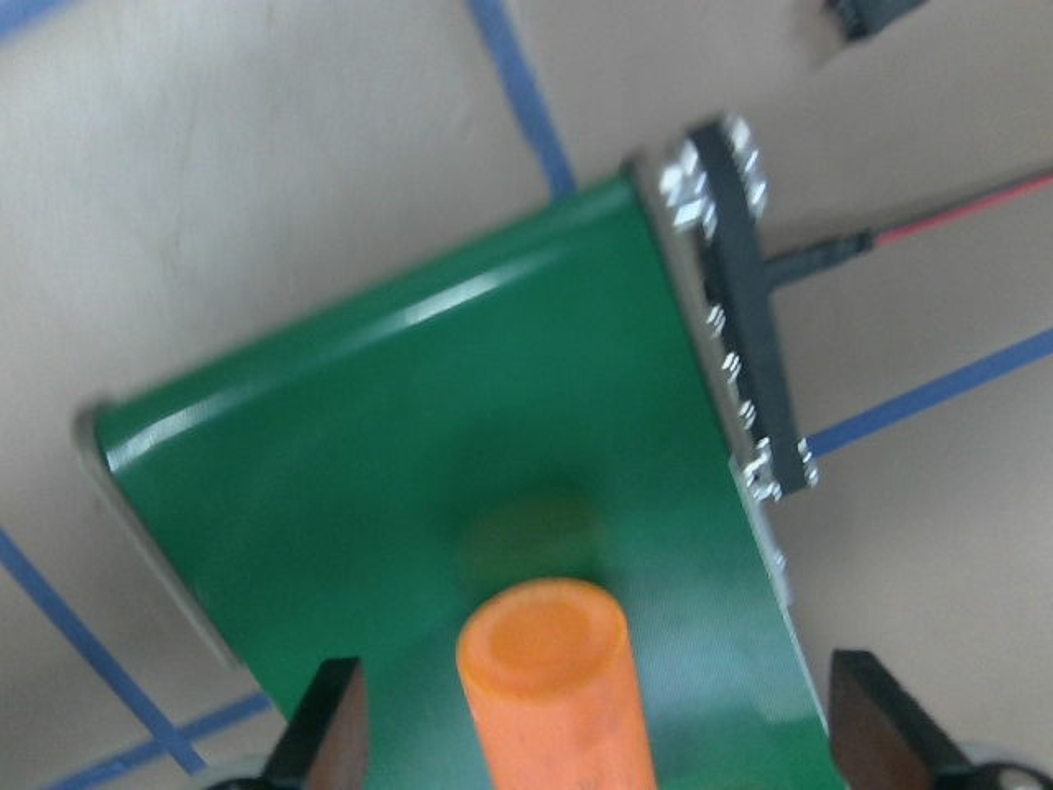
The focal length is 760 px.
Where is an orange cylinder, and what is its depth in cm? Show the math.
Position in the image: (547, 670)
Edges: (471, 707), (635, 677)
Apparent span = sqrt((635 - 471)**2 + (707 - 677)**2) = 167 px
True span ~ 4.3 cm
Depth = focal length * true span / apparent span = 760 * 4.3 / 167 = 19.6 cm
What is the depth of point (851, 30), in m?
0.231
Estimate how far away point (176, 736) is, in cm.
31.7
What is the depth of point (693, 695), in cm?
23.4
